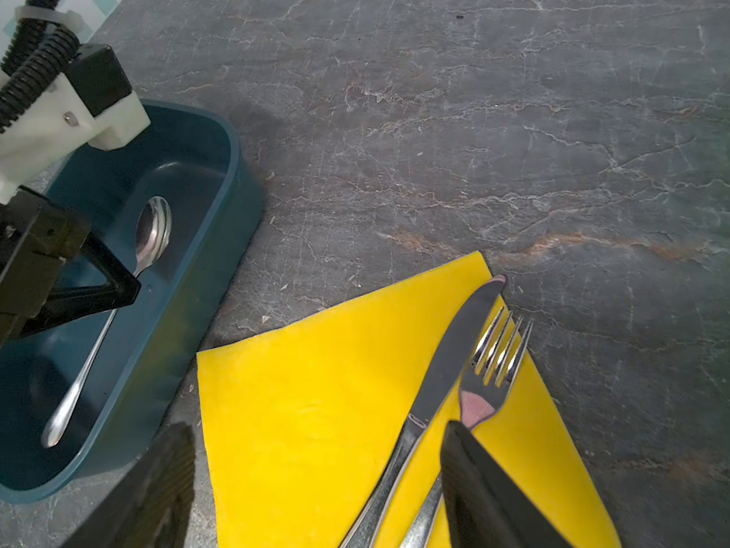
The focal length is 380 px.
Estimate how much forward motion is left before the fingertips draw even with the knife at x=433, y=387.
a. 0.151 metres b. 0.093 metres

b.

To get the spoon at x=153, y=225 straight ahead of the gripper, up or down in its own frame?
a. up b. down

b.

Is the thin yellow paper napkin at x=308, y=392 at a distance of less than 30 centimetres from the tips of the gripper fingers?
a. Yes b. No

a.

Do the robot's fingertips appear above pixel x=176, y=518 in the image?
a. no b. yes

b.

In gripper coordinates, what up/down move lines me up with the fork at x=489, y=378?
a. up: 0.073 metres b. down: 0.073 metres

b.

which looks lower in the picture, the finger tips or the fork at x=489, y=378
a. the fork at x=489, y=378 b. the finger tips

b.

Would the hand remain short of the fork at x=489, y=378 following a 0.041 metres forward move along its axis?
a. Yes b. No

a.

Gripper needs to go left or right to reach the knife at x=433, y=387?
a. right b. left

a.

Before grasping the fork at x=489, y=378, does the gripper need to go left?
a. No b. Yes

a.

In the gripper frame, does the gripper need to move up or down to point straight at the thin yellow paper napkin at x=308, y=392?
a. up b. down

b.

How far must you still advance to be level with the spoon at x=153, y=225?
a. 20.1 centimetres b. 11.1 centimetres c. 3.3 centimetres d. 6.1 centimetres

a.

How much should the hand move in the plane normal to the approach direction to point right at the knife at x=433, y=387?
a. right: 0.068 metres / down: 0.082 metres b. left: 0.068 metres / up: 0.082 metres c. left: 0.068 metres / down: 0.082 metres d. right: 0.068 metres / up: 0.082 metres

a.

